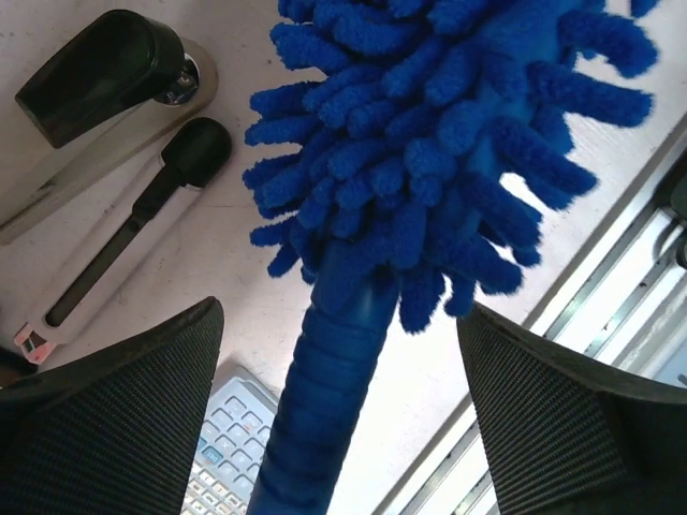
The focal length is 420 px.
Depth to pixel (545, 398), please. About 0.092 m.
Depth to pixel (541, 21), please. About 0.090 m.
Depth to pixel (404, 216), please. About 0.094 m.
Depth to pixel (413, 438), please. About 0.266 m.
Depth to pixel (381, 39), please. About 0.100 m.
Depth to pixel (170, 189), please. About 0.214 m.
